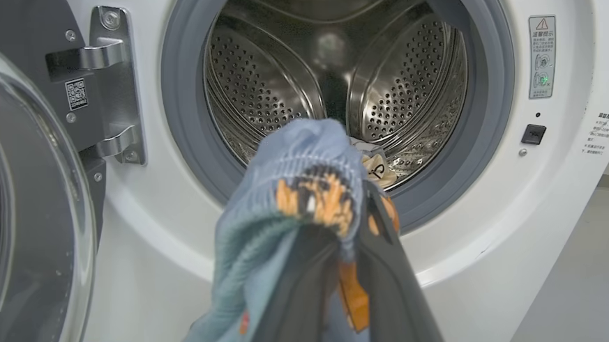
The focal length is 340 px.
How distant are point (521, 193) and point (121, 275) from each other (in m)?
0.436

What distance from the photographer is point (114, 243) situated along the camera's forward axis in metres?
0.365

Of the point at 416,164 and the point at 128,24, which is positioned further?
the point at 416,164

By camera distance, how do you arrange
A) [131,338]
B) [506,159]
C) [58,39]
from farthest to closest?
1. [131,338]
2. [506,159]
3. [58,39]

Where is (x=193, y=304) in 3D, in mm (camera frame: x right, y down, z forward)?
(-121, 147, 413)

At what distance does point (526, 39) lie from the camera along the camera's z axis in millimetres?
271

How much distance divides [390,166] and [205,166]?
0.210 metres

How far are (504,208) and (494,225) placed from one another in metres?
0.023

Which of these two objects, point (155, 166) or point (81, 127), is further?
point (155, 166)

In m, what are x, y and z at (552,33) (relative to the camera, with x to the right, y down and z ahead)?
(0.225, -0.125, 0.266)

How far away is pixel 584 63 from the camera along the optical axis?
269 mm

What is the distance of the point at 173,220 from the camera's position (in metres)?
0.374

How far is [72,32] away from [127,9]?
0.052 m

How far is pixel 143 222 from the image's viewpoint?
363 millimetres

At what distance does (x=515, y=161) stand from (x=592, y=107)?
0.091m

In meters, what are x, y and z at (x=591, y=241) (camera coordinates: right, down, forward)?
(0.817, 0.211, 0.873)

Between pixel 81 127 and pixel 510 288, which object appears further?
pixel 510 288

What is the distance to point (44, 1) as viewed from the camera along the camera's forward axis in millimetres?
207

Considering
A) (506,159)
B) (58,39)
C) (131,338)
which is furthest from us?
(131,338)

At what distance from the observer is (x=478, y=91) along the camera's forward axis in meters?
0.312

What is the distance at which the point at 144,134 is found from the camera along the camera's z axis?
0.324m

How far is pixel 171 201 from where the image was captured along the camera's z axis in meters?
0.362

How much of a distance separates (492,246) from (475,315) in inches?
4.81
